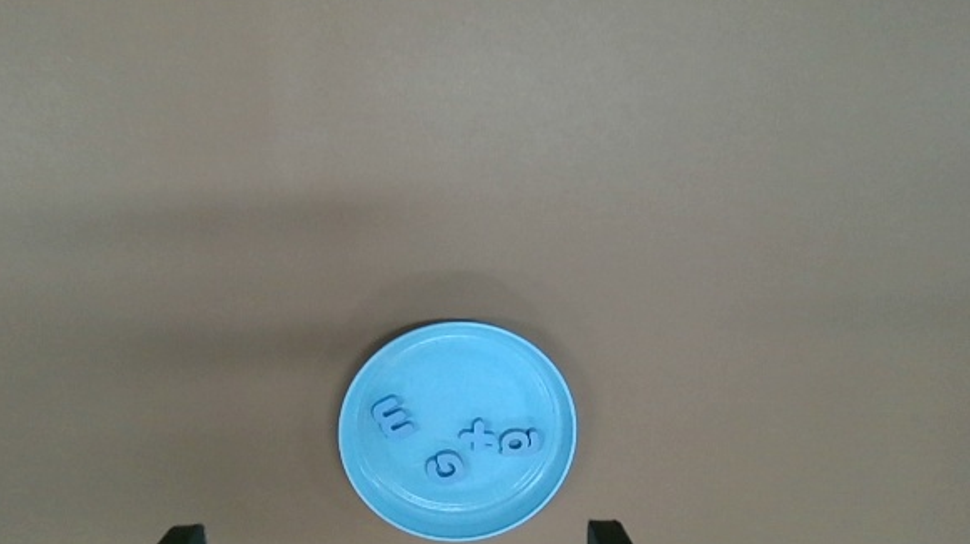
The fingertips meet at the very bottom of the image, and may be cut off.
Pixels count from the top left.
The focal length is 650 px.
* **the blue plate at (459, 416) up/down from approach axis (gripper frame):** 8.5 cm down
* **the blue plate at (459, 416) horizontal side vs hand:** Right
